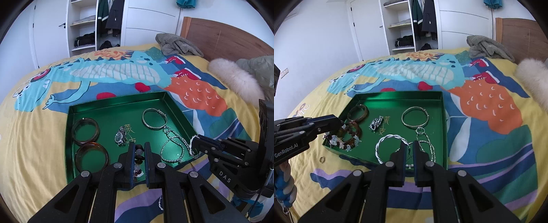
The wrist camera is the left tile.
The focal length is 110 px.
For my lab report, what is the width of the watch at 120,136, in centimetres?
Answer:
approx. 2.7 centimetres
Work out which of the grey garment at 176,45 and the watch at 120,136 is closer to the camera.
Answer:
the watch
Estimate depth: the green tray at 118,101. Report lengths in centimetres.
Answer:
approx. 29.6 centimetres
